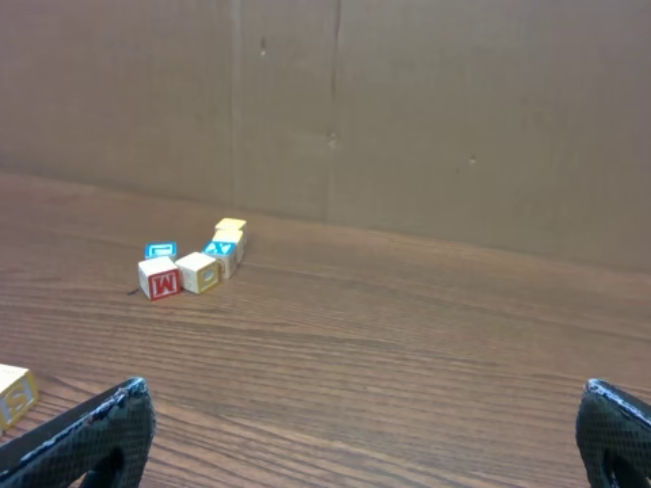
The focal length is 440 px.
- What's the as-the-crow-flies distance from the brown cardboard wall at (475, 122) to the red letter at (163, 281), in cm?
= 41.0
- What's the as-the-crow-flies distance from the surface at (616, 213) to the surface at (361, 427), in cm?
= 44.6
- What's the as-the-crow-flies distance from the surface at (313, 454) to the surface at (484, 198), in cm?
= 41.1
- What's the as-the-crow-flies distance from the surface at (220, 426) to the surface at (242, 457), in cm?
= 3.2
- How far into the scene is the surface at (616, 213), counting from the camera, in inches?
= 21.1
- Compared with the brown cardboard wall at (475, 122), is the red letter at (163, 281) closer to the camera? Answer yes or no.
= Yes
